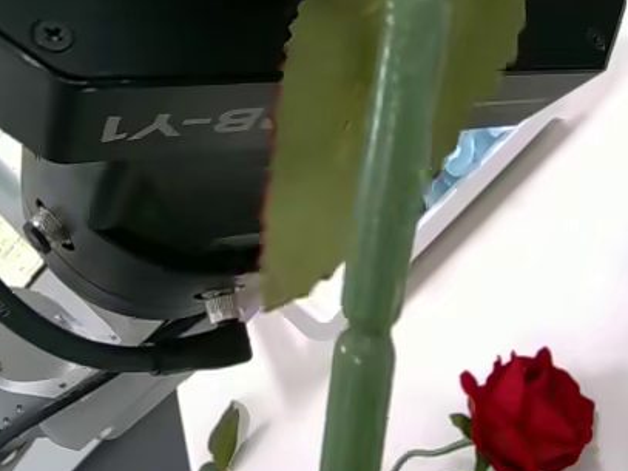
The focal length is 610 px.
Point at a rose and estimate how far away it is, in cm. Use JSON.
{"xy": [525, 420], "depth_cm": 34.9}
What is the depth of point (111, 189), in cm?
11.3
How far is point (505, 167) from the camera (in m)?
0.628
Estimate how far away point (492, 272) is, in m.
0.534
